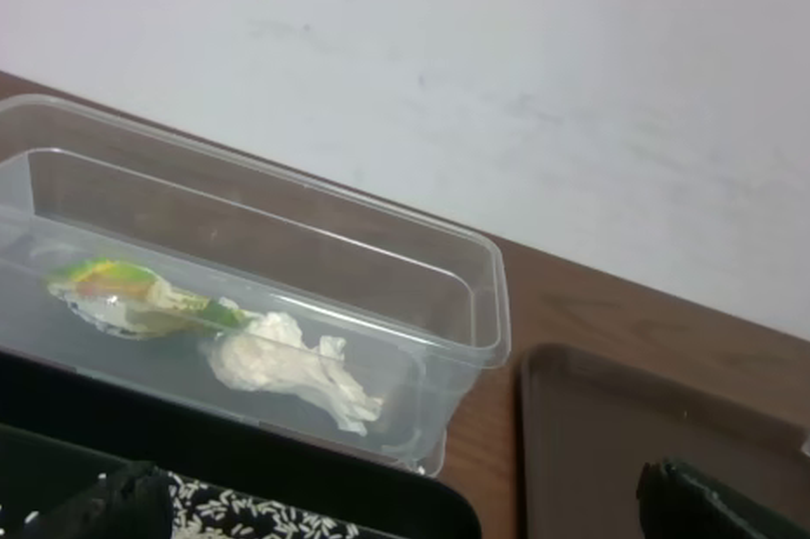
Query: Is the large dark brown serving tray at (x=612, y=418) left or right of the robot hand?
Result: Right
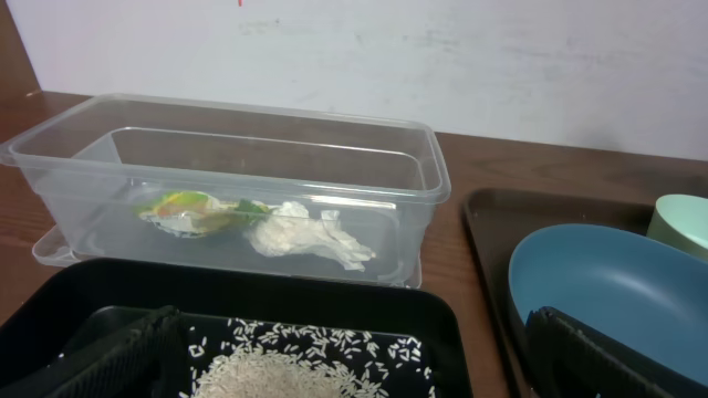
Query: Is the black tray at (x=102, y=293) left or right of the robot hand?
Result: Left
